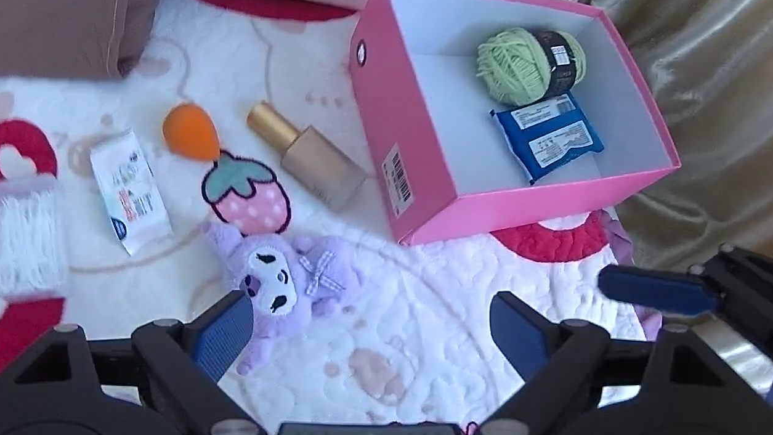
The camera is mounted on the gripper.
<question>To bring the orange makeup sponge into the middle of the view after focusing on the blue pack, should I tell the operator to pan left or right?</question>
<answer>left</answer>
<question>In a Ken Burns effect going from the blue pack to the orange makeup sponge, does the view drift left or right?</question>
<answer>left</answer>
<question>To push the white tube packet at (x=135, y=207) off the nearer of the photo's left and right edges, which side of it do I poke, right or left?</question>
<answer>right</answer>
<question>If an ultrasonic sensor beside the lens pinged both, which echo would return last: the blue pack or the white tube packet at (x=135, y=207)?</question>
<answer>the blue pack</answer>
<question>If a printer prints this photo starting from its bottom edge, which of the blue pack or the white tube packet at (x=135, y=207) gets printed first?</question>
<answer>the white tube packet</answer>
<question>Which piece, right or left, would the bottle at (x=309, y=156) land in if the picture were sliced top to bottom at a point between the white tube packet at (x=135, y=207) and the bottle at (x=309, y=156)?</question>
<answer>right</answer>
